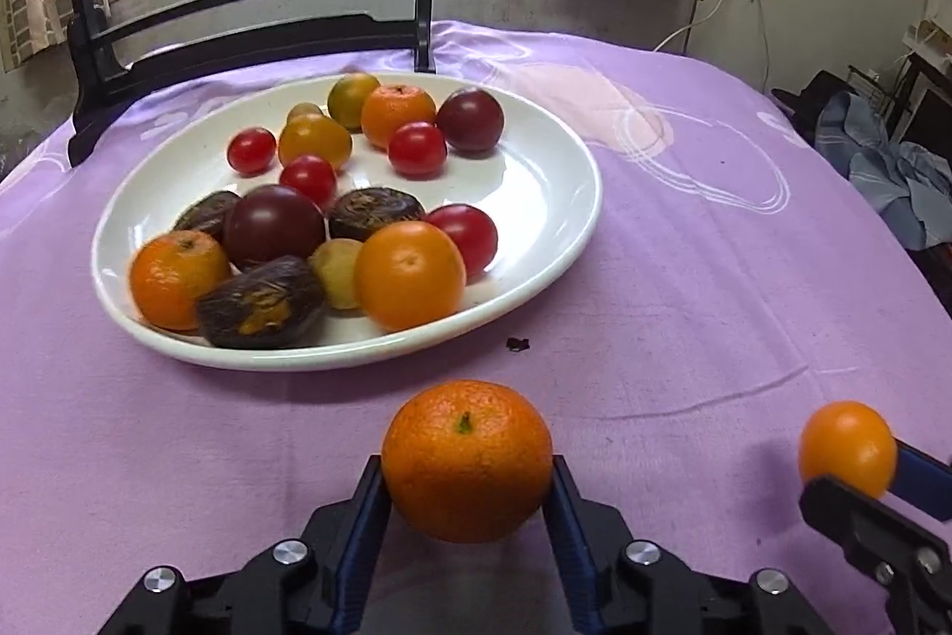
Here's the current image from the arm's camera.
Side to side, the width of the mandarin is about 4.2cm.
